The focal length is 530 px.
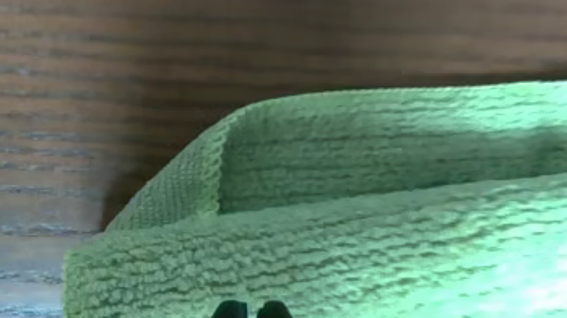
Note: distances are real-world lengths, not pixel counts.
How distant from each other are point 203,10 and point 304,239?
0.07 metres

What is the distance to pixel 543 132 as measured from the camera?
0.16 metres

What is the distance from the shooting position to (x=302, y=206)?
0.13m

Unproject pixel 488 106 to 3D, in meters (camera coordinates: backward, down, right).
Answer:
(-0.158, -0.016, 0.060)

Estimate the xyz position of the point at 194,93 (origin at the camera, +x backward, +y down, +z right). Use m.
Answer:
(-0.147, -0.019, -0.025)

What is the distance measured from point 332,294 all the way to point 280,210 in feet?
0.08

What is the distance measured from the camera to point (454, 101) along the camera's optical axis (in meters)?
0.16

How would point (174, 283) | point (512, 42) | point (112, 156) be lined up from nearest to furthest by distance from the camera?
1. point (174, 283)
2. point (112, 156)
3. point (512, 42)

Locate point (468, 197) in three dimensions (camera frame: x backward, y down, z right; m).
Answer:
(-0.138, 0.010, 0.047)

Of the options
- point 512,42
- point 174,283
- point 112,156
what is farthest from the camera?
point 512,42

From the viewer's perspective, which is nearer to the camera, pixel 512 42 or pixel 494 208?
pixel 494 208

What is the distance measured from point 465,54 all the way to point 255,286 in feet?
0.31

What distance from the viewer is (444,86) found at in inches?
6.34

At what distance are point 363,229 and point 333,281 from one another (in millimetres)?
14

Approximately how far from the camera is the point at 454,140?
156 millimetres

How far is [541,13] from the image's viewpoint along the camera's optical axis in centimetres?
16.7

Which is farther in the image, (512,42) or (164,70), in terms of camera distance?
(512,42)

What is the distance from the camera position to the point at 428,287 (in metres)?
0.13

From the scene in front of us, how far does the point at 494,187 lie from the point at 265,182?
60 mm

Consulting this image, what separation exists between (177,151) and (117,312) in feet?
0.15

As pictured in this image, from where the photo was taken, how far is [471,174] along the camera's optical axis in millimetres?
157

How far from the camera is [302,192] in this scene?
5.84 inches
